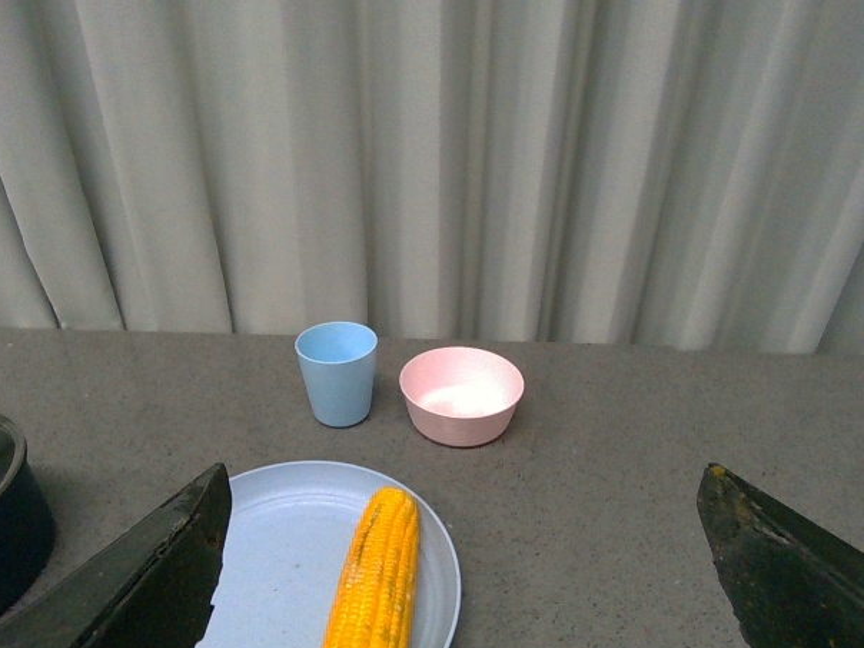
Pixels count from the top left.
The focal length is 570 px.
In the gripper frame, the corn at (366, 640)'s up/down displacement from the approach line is 0.228 m down.
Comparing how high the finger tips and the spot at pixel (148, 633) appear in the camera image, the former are higher.
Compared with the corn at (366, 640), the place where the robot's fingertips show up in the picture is higher.
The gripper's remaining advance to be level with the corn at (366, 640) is 0.116 m.
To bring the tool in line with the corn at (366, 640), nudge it left.
